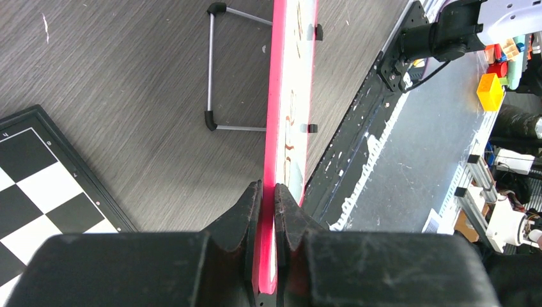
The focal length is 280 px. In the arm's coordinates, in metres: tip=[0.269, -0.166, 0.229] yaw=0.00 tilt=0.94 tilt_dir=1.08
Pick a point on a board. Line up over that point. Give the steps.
Board: at (57, 201)
Where the gripper would land: (169, 158)
Offset right in the picture ~ -0.107 m
Offset up in the picture ~ -0.035 m
Picture right, in the arm's axes = (cos(yaw), sin(yaw)) = (cos(0.00), sin(0.00)) = (1.000, 0.000)
Picture up, in the arm's axes = (-sin(yaw), cos(yaw)) = (0.000, 1.000)
Move = offset right * picture right + offset up * picture up = -0.107 * (1.000, 0.000) + (-0.035) * (0.000, 1.000) = (-0.107, -0.035) m
New position = tip + move = (0.269, -0.166) + (-0.107, -0.035) = (0.162, -0.201) m
Length of the move = sqrt((-0.107)**2 + (-0.035)**2) = 0.113 m
Already lined up (within 0.02 m)? 0.113 >= 0.02, so no
